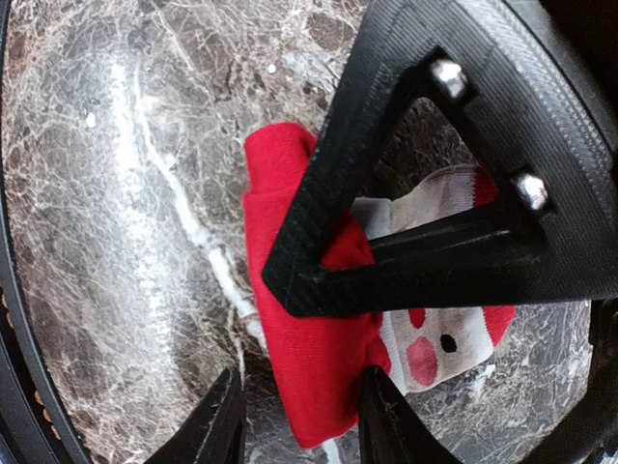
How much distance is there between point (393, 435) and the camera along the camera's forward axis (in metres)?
0.063

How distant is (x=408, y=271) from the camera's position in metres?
0.063

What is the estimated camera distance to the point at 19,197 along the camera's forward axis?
0.291ft

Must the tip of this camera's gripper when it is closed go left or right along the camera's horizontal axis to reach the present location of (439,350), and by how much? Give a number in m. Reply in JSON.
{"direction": "right", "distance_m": 0.052}

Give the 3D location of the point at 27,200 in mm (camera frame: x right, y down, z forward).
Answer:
(-96, -11, 89)

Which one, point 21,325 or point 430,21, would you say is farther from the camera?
point 21,325

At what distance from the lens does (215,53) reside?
99mm

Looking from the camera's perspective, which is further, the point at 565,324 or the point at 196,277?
the point at 565,324

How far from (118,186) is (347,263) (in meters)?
0.076

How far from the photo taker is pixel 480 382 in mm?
122

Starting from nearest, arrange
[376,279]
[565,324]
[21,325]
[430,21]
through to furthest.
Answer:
[430,21]
[376,279]
[21,325]
[565,324]

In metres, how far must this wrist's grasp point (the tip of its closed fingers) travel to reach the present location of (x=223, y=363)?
0.029

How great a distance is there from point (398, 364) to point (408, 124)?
86 mm

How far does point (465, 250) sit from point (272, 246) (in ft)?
0.141

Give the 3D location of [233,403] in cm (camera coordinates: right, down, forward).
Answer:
(-1.8, 4.6, 8.0)

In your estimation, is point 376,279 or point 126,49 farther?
point 126,49

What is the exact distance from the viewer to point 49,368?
3.64 inches

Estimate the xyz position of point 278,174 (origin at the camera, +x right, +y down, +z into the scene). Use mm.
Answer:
(-5, -14, 78)

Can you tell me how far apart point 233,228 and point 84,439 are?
4.20 inches

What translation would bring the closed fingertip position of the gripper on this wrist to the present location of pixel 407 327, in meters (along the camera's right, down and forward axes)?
(0.038, -0.018, 0.016)

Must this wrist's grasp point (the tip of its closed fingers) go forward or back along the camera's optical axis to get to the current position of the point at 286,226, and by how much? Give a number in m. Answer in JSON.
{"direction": "back", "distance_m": 0.021}

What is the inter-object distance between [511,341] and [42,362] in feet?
0.641

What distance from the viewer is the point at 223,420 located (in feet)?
0.231

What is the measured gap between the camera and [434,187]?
10.6 cm

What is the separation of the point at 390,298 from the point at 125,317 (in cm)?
8.5

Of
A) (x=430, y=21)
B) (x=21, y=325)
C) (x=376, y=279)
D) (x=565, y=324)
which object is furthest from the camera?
(x=565, y=324)

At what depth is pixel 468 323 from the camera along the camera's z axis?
0.107m
